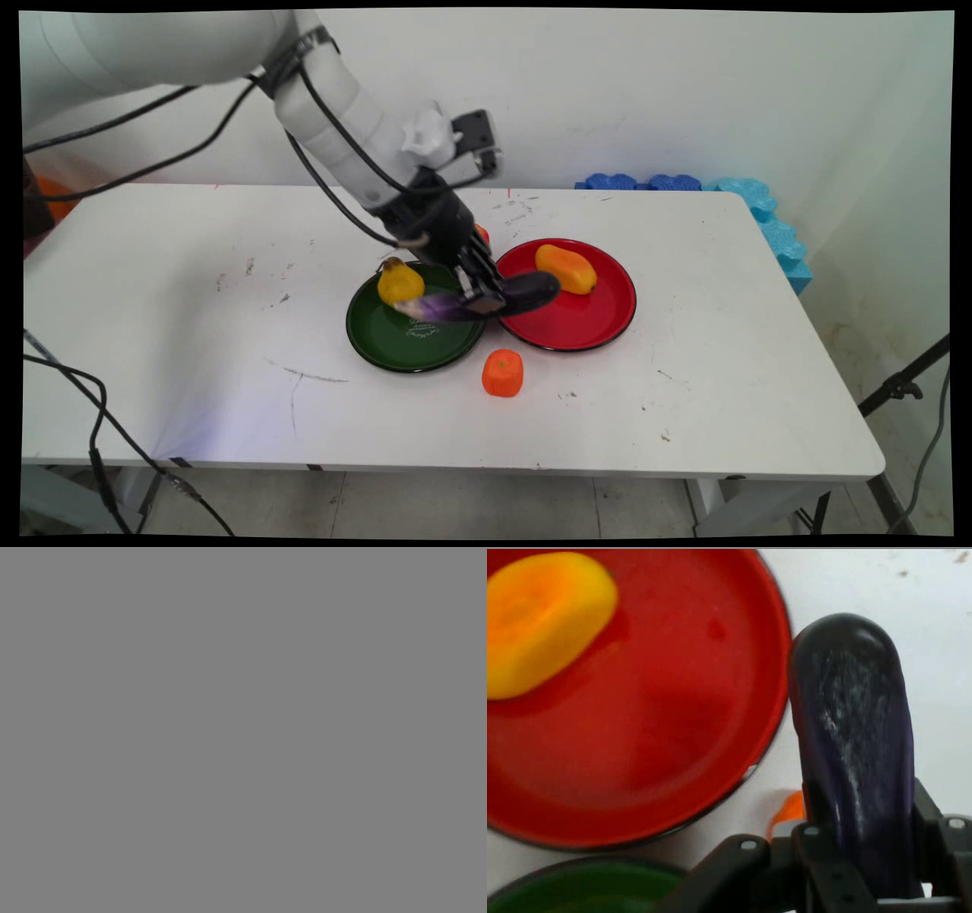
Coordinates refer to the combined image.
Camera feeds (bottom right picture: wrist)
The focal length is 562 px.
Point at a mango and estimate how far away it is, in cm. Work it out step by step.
Pixel: (534, 621)
Edge pixels: (545, 554), (545, 680)
Size in the image = 680 - 554 = 126 px
Physical size ≈ 7.8 cm
Depth = focal length × physical size / size in the image = 562 × 7.8 / 126 = 34.8 cm
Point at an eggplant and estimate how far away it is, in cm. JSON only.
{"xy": [856, 755], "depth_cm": 16.9}
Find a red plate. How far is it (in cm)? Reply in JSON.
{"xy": [659, 726], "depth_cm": 36.9}
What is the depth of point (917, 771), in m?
0.377
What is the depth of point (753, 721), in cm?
36.1
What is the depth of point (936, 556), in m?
0.417
